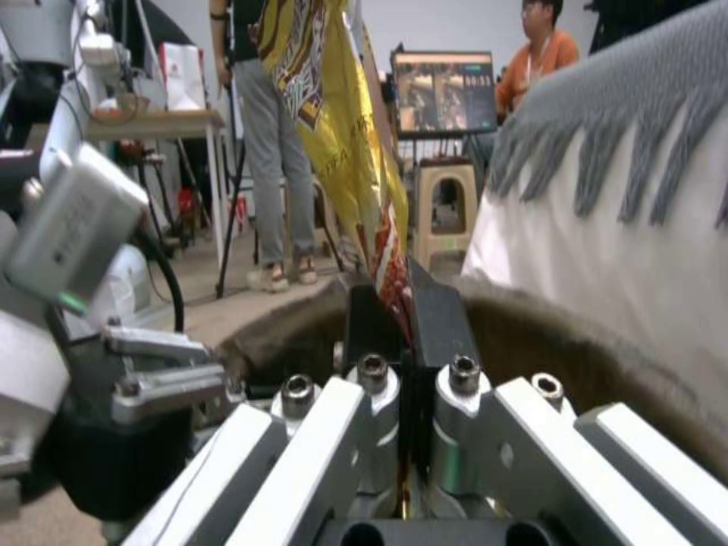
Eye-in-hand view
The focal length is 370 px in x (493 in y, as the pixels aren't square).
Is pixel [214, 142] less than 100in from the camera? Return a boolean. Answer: True
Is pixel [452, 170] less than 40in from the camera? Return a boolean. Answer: False
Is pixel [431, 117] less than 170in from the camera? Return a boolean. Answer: True
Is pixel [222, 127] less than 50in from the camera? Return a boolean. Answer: False
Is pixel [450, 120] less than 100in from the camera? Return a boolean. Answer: True
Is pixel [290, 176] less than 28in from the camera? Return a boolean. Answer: False
